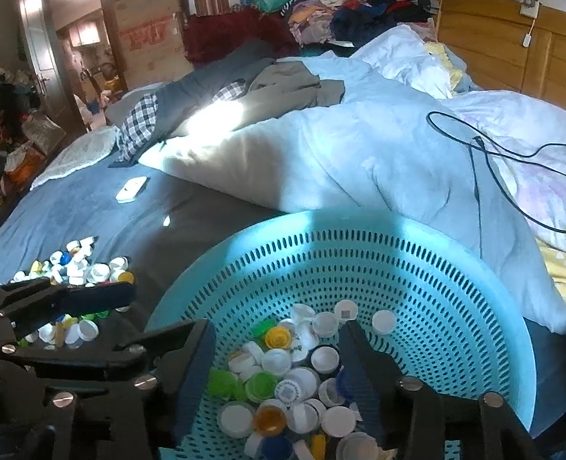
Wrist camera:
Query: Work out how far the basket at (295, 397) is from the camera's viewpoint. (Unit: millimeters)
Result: 260 millimeters.
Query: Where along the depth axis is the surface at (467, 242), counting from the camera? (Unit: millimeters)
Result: Approximately 349 millimeters.
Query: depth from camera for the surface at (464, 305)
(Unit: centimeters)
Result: 26.6 centimeters or so.
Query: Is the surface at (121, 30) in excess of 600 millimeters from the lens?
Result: Yep.
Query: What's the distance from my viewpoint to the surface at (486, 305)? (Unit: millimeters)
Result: Somewhere near 238 millimeters.
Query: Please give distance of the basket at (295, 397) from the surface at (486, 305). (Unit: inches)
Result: About 8.6 inches apart.
